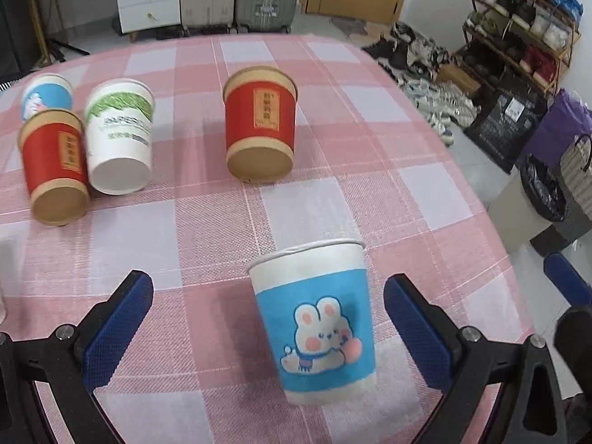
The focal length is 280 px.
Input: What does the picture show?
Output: A gripper's view of patterned paper cups on a cloth-covered surface in a room.
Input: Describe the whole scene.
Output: Several paper cups stand on a table covered with a pink and white checked cloth, and one of them is between the gripper's two fingers. Shoes lie on the floor and on a rack behind the table, near some bags and a bin.
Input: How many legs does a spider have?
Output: Eight legs
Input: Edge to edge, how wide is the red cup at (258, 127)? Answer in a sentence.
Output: The red cup at (258, 127) has a width of 5.7 cm.
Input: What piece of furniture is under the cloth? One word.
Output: Table
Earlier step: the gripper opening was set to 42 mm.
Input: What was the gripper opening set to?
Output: 42 mm
